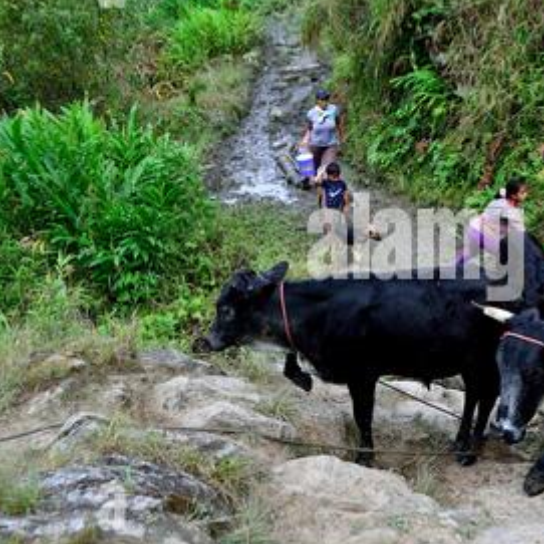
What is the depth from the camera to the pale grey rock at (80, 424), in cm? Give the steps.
Edges: (46, 447), (110, 420)
True size across the line of sight ≈ 35.1 cm
Size in pixels = √((110 − 46)² + (447 − 420)²) = 69 px
Focal length ≈ 1020 px
Depth = focal length × true size ÷ size in pixels = 1020 × 35.1 ÷ 69 = 518.9 cm
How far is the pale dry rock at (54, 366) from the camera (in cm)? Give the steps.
Edges: (27, 374), (87, 361)
True size across the line of sight ≈ 39.4 cm
Size in pixels = √((87 − 27)² + (374 − 361)²) = 61 px
Depth = focal length × true size ÷ size in pixels = 1020 × 39.4 ÷ 61 = 658.8 cm
